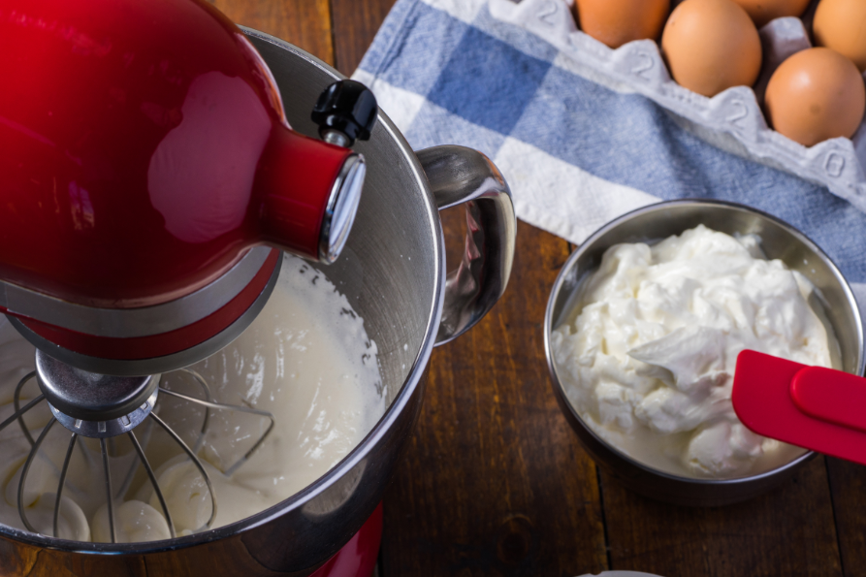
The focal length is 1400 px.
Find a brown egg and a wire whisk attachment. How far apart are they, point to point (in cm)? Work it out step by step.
Brown egg: pixel (816, 96), depth ≈ 65.5 cm
Wire whisk attachment: pixel (108, 440), depth ≈ 57.3 cm
Offset across the image ≈ 35.3 cm
Depth offset = 65.5 − 57.3 = 8.2 cm
Straight-line distance = √(offset across the image² + depth offset²) = √(35.3² + 8.2²) = 36.2 cm
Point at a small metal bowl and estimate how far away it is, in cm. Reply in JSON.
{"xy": [657, 232], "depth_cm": 64.9}
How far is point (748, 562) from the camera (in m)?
0.623
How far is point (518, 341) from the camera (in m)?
0.657
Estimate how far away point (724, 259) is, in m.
0.620
